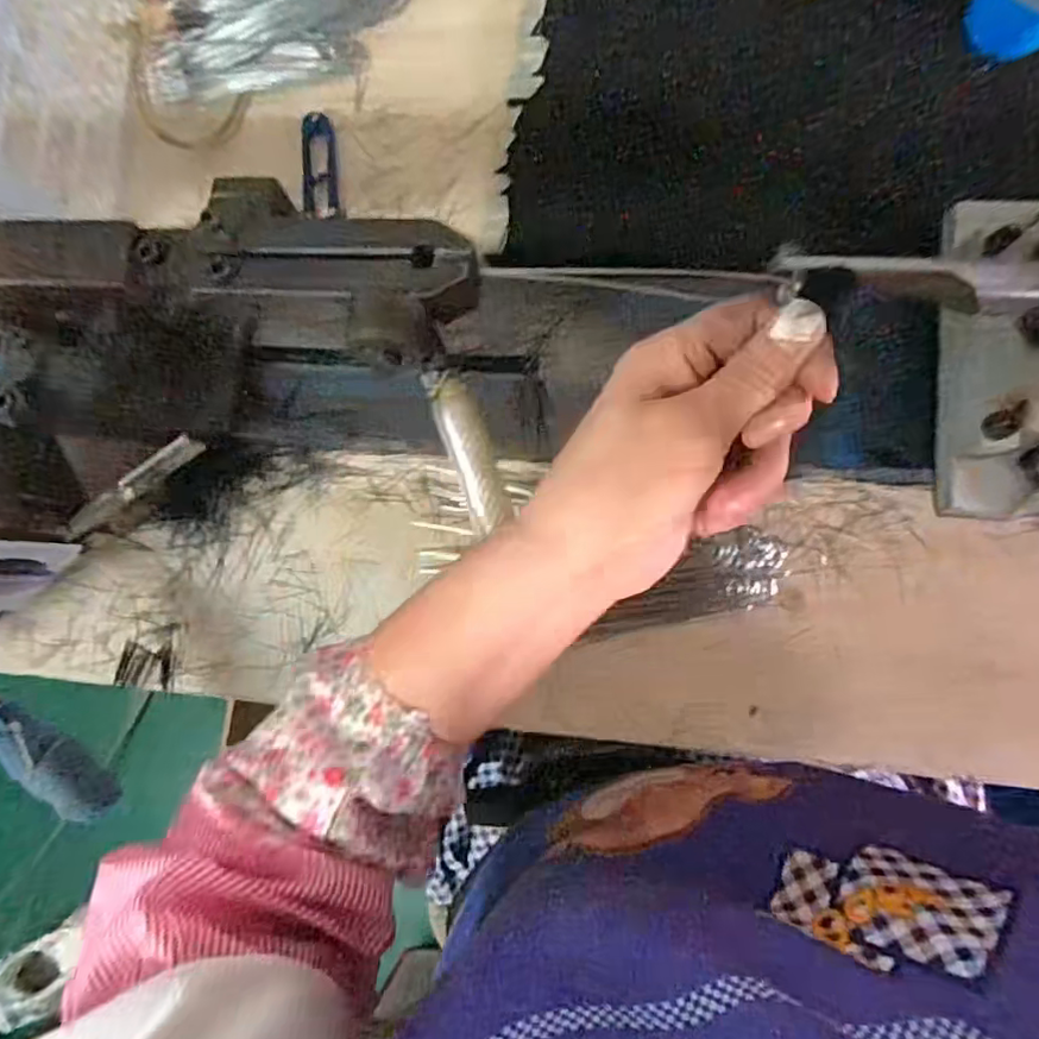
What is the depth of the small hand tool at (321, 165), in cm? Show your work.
Opposite edges: (316, 112), (322, 217)
Real span across the view: about 6.9 cm
Span in the image = sqrt((322 - 316)^2 + (217 - 112)^2) = 105 px
Focal length: about 670 px
Depth = focal length * real span / span in the image = 670 * 6.9 / 105 = 44.0 cm
